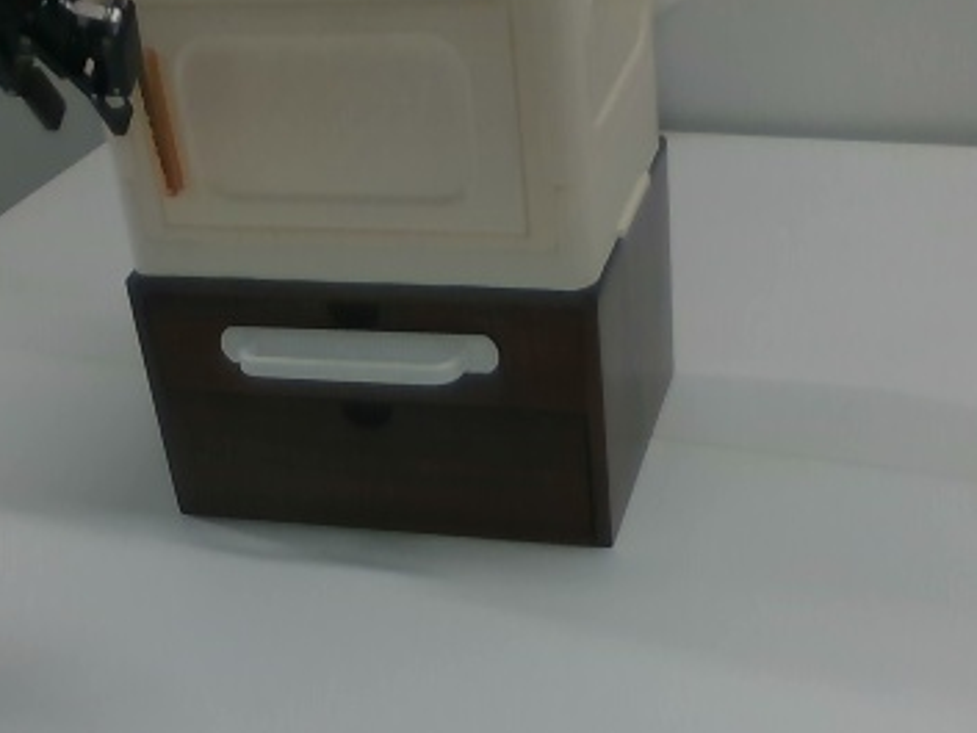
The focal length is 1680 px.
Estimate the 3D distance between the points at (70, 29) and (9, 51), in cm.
5.2
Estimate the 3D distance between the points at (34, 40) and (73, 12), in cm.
2.7
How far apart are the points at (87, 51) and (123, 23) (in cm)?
4.7
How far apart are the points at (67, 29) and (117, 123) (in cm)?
8.9
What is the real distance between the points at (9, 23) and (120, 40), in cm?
6.1
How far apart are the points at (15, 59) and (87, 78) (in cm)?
4.7
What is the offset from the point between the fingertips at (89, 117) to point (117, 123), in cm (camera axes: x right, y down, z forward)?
2.0, 0.8, -2.3
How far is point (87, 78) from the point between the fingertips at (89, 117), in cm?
6.5
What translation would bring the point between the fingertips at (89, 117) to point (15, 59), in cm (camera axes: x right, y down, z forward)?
-3.4, -2.2, -5.4
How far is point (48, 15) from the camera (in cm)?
91.7
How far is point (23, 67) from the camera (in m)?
0.999
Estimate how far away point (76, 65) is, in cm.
95.6
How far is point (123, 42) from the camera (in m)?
0.931
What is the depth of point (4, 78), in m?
0.986
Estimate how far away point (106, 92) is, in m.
0.977
